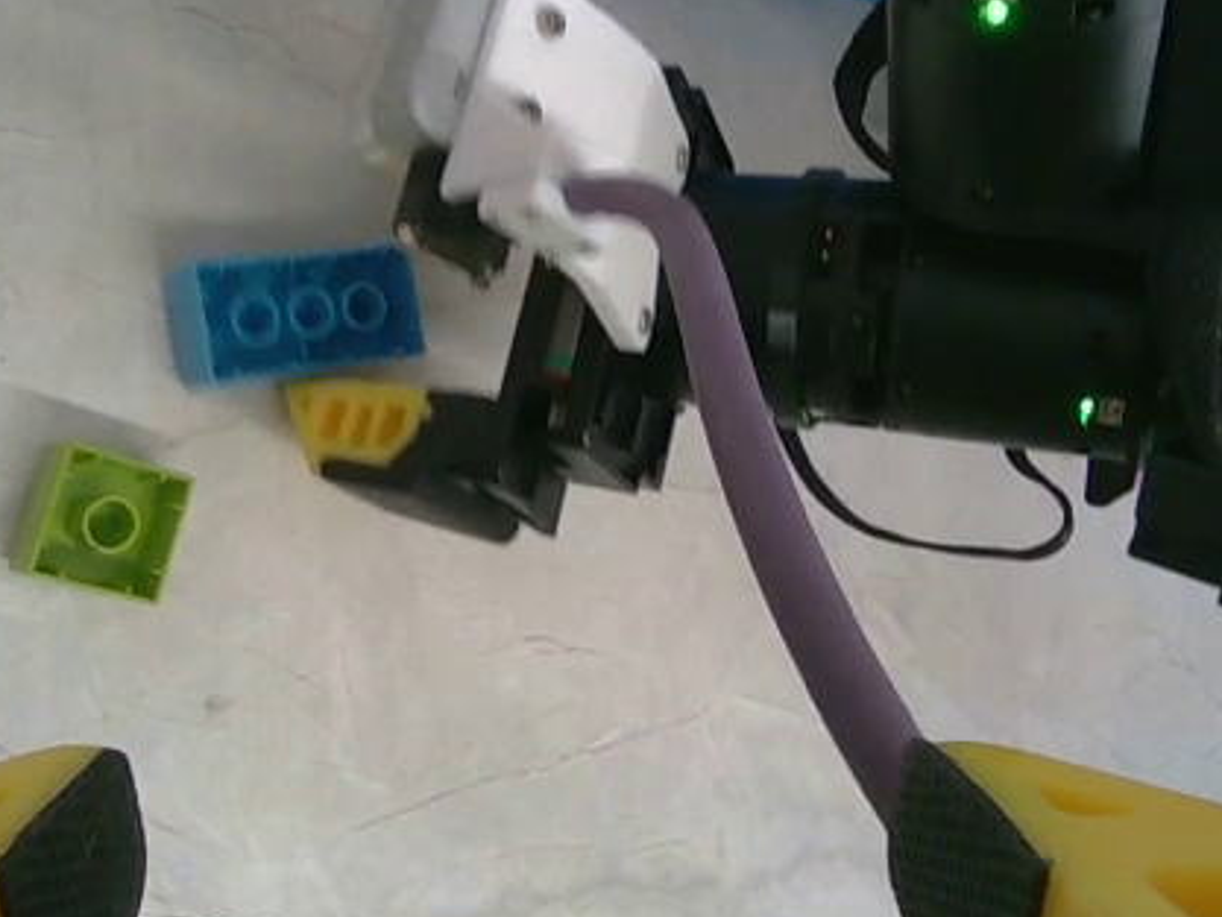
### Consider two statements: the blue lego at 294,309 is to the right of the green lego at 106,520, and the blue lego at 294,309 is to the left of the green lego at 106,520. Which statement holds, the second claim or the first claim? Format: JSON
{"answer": "the first claim"}

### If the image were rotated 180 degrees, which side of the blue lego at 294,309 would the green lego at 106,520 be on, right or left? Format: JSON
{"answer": "right"}

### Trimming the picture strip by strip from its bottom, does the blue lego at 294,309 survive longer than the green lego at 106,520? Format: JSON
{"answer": "yes"}

